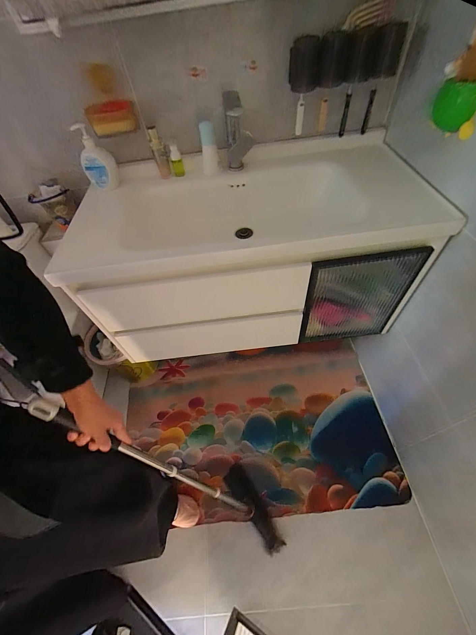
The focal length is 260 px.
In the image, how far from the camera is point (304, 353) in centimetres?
132.8

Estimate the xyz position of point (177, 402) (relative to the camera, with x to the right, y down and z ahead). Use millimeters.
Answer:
(-298, 413, 1262)

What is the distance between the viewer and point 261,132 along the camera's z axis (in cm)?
91.9

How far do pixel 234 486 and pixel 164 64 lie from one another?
4.721ft

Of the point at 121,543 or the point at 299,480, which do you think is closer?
the point at 121,543

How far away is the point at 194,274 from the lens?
681 millimetres

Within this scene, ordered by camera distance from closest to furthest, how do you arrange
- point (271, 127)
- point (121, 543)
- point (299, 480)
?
1. point (121, 543)
2. point (271, 127)
3. point (299, 480)

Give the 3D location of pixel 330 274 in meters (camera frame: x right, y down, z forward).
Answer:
(0.294, -0.137, 0.822)

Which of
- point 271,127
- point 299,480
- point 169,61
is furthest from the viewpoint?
point 299,480

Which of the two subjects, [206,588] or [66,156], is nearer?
[66,156]

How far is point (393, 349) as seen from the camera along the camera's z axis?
100.9 centimetres

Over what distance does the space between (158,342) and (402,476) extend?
3.506ft

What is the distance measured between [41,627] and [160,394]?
0.830 metres

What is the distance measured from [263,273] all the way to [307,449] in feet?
2.616

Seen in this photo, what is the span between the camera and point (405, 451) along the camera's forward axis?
100.2 cm

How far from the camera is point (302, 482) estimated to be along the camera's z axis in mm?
1025

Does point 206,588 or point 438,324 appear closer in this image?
point 438,324

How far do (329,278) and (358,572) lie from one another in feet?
3.225

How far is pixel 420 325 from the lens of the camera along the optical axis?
85.3 centimetres

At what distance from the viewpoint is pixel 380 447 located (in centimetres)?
108.6

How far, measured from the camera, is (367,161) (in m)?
0.845

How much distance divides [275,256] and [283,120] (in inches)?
20.71

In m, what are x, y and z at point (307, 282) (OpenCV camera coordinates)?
(0.201, -0.100, 0.743)
